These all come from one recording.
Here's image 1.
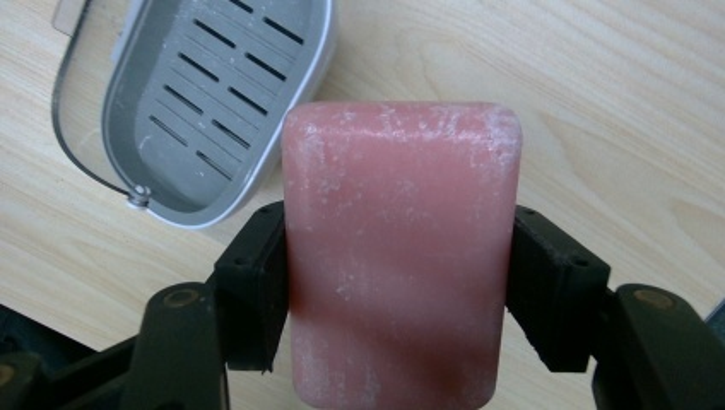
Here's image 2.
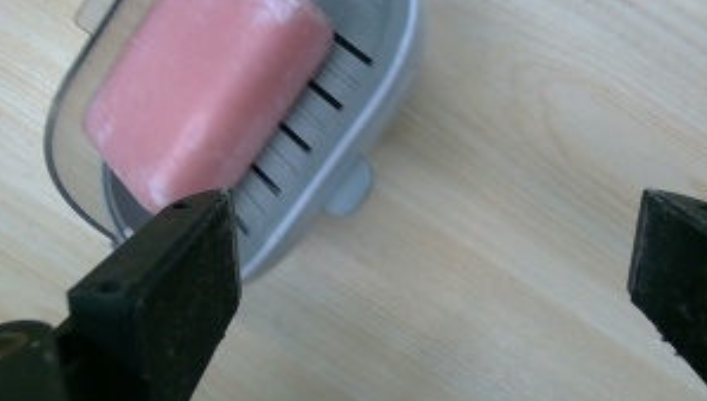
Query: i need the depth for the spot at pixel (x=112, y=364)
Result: Around 6.7 centimetres.
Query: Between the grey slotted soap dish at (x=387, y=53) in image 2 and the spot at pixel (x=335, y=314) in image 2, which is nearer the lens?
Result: The grey slotted soap dish at (x=387, y=53) in image 2.
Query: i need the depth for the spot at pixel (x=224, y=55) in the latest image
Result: Around 16.8 centimetres.
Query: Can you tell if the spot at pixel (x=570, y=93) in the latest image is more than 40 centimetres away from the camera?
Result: Nope.
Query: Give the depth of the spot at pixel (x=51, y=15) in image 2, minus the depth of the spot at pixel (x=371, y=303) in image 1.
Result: 14.2 centimetres.
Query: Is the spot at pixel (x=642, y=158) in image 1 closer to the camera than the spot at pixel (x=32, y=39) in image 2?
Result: Yep.
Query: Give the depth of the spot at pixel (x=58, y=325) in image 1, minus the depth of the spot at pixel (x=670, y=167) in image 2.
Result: 5.1 centimetres.
